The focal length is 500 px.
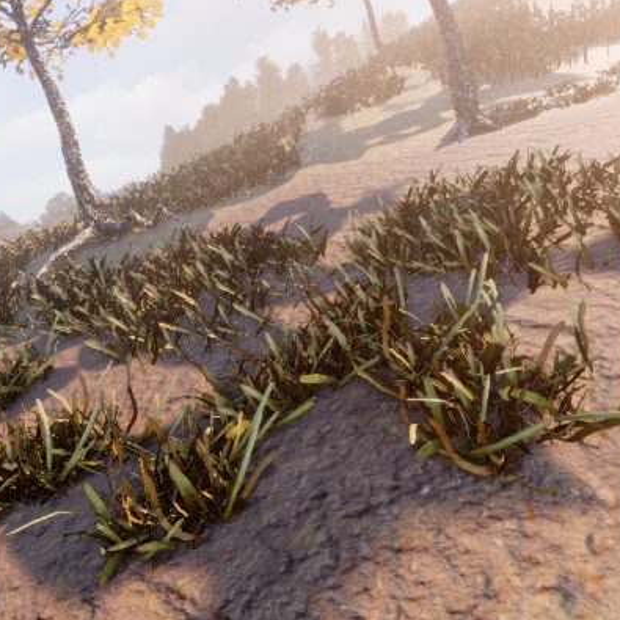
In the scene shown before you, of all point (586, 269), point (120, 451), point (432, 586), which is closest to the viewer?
point (432, 586)

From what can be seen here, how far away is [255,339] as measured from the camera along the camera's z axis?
8.61m

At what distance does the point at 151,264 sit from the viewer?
43.8 ft

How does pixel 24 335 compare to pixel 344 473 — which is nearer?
pixel 344 473

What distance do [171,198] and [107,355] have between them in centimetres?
1308

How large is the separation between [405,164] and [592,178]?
7.82 metres

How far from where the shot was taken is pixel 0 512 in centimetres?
624

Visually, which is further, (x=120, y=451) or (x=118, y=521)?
(x=118, y=521)

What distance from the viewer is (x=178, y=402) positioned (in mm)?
7481

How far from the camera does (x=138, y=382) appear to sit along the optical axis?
8463 mm

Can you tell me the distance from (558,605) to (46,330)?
39.8ft

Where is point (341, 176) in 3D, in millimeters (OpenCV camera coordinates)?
(1086, -4852, 17851)

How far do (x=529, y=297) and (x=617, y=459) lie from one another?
2.98 metres

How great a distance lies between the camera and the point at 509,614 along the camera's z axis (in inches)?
146

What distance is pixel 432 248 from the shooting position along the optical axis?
9828 mm

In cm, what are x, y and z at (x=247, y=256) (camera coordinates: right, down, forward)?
(-160, -137, 1242)

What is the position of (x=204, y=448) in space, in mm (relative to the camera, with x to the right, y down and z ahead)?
(-1029, 1313, 4904)

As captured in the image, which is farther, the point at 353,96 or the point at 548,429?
the point at 353,96

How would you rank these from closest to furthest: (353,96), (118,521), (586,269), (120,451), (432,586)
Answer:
(432,586)
(120,451)
(118,521)
(586,269)
(353,96)

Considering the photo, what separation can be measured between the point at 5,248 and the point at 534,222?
20.9m

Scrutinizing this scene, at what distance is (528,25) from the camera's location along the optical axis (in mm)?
29866

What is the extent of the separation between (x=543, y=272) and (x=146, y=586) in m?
5.91

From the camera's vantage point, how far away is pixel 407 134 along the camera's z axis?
20.4 meters
